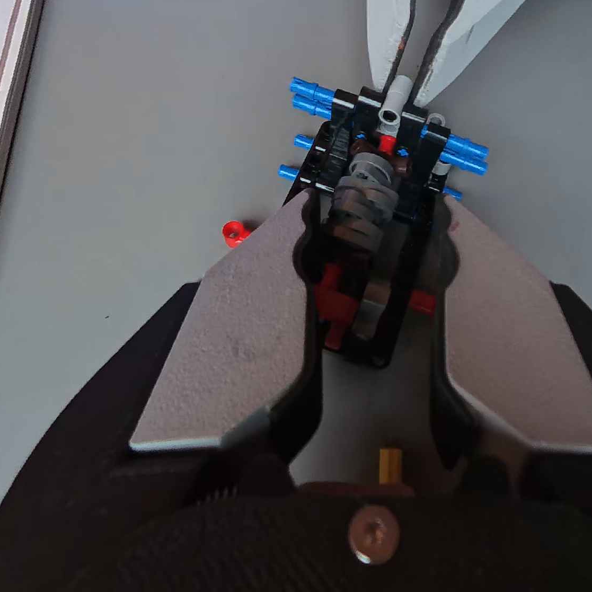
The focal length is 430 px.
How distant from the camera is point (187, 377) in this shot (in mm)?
81

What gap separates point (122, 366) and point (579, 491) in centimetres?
7.5

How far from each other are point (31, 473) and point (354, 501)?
0.046 meters

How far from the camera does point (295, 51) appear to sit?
0.188 meters

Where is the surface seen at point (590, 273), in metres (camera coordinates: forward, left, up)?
(0.157, -0.123, 0.009)

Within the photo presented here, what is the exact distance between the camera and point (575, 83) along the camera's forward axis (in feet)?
0.581

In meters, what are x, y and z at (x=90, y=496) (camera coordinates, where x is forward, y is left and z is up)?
(0.068, 0.025, -0.025)

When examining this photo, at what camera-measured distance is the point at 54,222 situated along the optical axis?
17.5cm

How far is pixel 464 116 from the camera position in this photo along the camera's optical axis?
17.6 cm

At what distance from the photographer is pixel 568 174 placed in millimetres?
167

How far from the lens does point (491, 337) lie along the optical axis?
76 mm

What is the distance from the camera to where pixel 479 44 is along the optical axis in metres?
0.122

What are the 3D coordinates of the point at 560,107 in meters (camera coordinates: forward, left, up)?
(0.175, -0.128, 0.091)

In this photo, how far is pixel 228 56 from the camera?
189 millimetres
